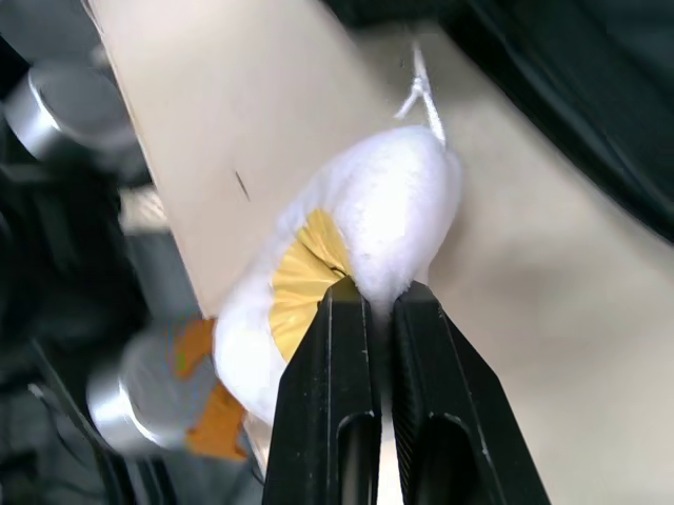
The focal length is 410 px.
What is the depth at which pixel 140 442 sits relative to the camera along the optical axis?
11.32 inches

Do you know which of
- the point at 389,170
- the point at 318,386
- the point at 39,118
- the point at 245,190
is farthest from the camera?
the point at 39,118

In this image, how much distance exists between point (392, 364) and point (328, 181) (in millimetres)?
57

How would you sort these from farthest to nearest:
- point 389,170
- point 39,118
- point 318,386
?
point 39,118 → point 389,170 → point 318,386

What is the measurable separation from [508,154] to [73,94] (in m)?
0.352

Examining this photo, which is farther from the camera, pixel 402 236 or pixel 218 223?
pixel 218 223

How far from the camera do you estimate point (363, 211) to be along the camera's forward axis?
0.088 metres

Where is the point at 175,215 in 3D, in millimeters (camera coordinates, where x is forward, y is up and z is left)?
(210, 17, 82)

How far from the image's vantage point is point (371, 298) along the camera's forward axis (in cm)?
7.8

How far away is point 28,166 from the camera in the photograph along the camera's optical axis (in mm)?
310

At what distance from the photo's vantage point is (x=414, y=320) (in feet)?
0.238

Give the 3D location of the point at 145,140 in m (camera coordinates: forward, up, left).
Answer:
(0.218, 0.058, 0.101)

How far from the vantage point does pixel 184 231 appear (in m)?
0.207

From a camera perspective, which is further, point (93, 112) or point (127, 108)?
point (93, 112)

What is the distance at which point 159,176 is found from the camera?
21.4 centimetres

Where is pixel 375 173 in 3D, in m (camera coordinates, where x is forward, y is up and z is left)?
(0.096, 0.018, -0.009)

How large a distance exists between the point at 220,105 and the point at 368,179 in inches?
5.50

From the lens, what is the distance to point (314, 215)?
10.4 centimetres

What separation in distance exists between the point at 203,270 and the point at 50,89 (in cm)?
24.8

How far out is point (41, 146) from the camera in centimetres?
32.5

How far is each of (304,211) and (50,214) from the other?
0.857ft

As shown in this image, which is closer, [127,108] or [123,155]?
[127,108]

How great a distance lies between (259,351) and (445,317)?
0.061m
